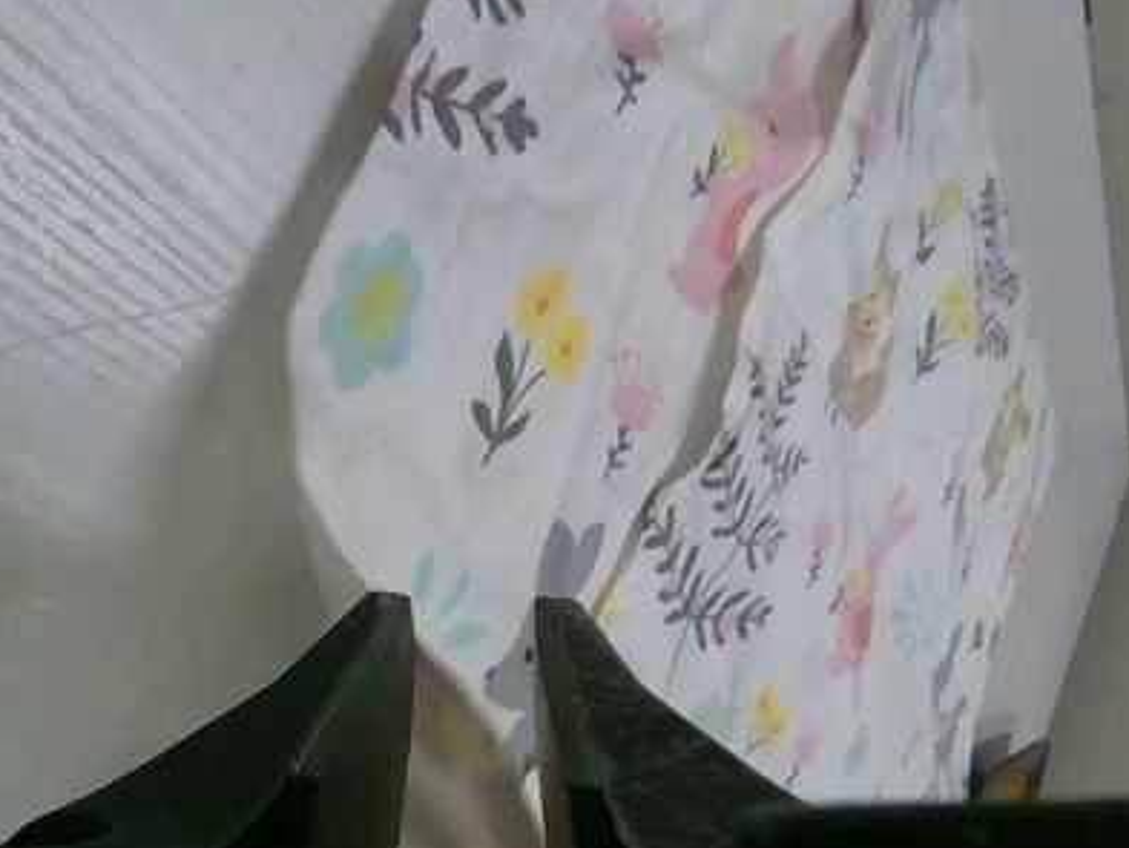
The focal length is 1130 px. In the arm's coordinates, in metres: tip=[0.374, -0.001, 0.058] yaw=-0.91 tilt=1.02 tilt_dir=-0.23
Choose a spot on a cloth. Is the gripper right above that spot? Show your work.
Cloth: at (665, 346)
Spot straight below the gripper: (245, 541)
Gap right in the picture ≈ 0.124 m
Gap up in the picture ≈ 0.011 m
Picture right, in the arm's axes = (cos(yaw), sin(yaw)) = (cos(-0.91), sin(-0.91)) = (0.614, -0.790)
Picture up, in the arm's axes = (-sin(yaw), cos(yaw)) = (0.790, 0.614)
Move = gap right × picture right + gap up × picture up = 0.124 × (0.614, -0.790) + 0.011 × (0.790, 0.614) = (0.085, -0.091) m
Goal = tip + move = (0.374, -0.001) + (0.085, -0.091) = (0.459, -0.092) m
Length of the move = √(0.085² + (-0.091)²) = 0.125 m
Lined up (within 0.02 m)? 0.125 ≥ 0.02, so no
